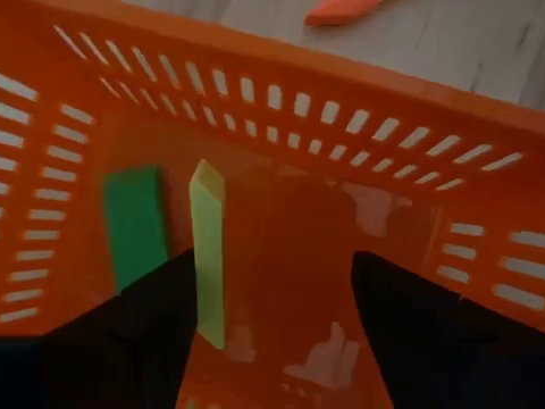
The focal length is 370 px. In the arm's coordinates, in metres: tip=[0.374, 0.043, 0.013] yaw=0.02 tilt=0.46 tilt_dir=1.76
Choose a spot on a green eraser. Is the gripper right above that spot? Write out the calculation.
Green eraser: pixel (133, 198)
Where the gripper would land: (284, 267)
Error right in the picture ≈ -0.051 m
Error up in the picture ≈ 0.024 m
Picture right, in the arm's axes = (cos(yaw), sin(yaw)) = (cos(0.02), sin(0.02)) = (1.000, 0.020)
Picture up, in the arm's axes = (-sin(yaw), cos(yaw)) = (-0.020, 1.000)
Move = error right · picture right + error up · picture up = -0.051 · (1.000, 0.020) + 0.024 · (-0.020, 1.000) = (-0.051, 0.023) m
New position = tip + move = (0.374, 0.043) + (-0.051, 0.023) = (0.323, 0.066) m
Distance to move = √((-0.051)² + 0.023²) = 0.056 m
Lined up (within 0.02 m)? 0.056 ≥ 0.02, so no
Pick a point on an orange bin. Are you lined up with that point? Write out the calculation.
Orange bin: pixel (374, 160)
Where the gripper would land: (284, 267)
Error right in the picture ≈ 0.028 m
Error up in the picture ≈ 0.032 m
Picture right, in the arm's axes = (cos(yaw), sin(yaw)) = (cos(0.02), sin(0.02)) = (1.000, 0.020)
Picture up, in the arm's axes = (-sin(yaw), cos(yaw)) = (-0.020, 1.000)
Move = error right · picture right + error up · picture up = 0.028 · (1.000, 0.020) + 0.032 · (-0.020, 1.000) = (0.027, 0.033) m
New position = tip + move = (0.374, 0.043) + (0.027, 0.033) = (0.401, 0.076) m
Distance to move = √(0.027² + 0.033²) = 0.043 m
Lined up (within 0.02 m)? 0.043 ≥ 0.02, so no
